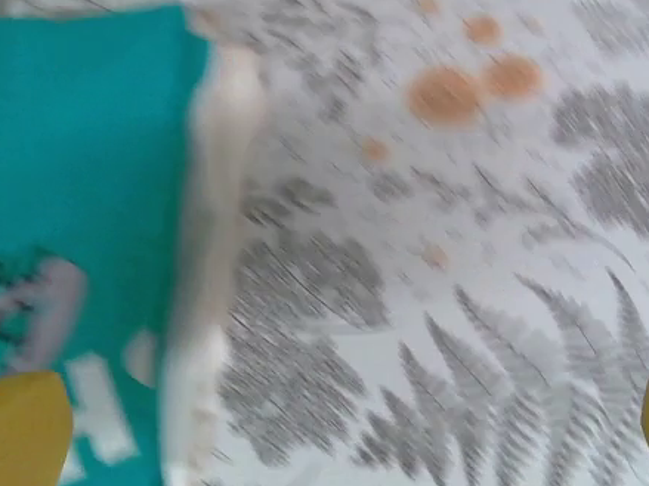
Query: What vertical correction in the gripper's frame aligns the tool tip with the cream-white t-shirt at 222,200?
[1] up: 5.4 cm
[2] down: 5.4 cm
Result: 2
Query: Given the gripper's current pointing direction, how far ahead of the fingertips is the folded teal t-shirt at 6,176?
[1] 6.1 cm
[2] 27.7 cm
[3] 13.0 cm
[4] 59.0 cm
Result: 3
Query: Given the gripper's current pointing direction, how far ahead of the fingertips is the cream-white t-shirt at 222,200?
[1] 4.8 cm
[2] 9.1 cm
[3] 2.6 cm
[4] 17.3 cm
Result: 4
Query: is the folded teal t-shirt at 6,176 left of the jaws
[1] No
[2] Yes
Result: 2
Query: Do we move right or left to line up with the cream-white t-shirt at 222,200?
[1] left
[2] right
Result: 1
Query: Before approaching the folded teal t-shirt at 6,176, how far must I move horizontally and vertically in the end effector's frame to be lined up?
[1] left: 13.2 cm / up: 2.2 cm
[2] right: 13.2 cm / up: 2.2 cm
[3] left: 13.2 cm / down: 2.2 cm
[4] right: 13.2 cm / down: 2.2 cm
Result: 3
